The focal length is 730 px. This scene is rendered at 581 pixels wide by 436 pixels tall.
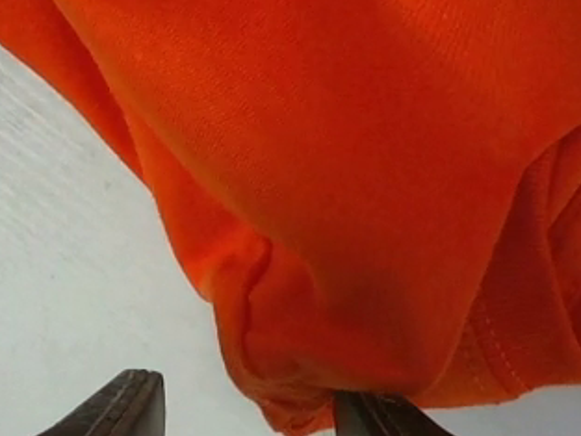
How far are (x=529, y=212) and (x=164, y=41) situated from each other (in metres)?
0.069

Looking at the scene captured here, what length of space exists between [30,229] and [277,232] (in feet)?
0.272

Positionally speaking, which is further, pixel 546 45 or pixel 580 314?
pixel 580 314

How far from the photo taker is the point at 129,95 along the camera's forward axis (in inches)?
4.72

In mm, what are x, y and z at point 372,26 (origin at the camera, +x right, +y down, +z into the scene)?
(12, -29, 117)

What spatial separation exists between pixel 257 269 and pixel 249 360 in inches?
0.69

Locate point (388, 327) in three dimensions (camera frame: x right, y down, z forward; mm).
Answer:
(17, 19, 129)

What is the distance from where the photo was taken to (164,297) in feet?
0.590

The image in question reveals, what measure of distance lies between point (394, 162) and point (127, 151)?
5.5 cm

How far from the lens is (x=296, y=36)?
114 millimetres

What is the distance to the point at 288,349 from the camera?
0.131m

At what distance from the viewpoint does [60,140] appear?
16.2cm

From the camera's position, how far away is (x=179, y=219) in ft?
0.455

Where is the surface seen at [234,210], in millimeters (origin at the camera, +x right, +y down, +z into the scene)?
(-10, -1, 125)

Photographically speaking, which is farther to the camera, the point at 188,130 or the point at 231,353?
the point at 231,353

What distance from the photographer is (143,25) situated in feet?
0.370

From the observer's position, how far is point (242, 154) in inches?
4.61

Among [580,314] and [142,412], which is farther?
[580,314]

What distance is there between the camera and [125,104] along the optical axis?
130mm

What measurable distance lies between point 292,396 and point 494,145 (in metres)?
0.063

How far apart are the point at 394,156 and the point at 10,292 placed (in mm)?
121
